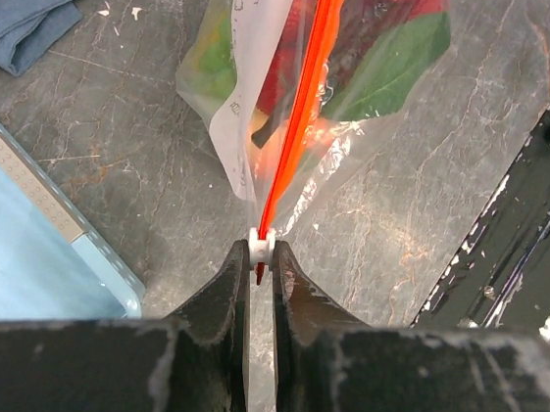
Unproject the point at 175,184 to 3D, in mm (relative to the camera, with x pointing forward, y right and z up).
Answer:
(313, -81, 18)

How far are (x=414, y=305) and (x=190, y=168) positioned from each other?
9.15 inches

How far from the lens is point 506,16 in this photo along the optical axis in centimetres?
35.8

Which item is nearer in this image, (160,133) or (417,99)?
(160,133)

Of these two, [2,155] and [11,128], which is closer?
[2,155]

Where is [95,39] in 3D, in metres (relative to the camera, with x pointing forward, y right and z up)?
(0.300, -0.144, 0.134)

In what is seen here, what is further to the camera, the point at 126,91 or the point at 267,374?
the point at 267,374

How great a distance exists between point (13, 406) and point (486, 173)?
39.7 centimetres

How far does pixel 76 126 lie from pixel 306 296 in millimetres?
279

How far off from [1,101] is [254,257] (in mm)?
277

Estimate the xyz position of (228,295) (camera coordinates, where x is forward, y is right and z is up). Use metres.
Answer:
(0.091, -0.011, -0.021)

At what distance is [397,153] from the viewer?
0.343 meters

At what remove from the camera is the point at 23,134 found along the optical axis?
29.3 centimetres

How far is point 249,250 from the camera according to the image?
0.133m

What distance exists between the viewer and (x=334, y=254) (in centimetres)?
33.6

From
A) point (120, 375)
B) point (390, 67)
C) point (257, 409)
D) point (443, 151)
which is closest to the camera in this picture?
point (120, 375)

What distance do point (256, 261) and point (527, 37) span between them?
0.381 meters

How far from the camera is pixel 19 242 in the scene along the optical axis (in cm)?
29.2

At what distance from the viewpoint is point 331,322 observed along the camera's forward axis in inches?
2.95

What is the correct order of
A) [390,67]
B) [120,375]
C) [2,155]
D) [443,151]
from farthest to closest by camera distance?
[443,151] → [2,155] → [390,67] → [120,375]

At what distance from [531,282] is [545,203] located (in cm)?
7.7

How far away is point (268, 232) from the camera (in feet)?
0.455

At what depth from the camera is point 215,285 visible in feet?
0.324
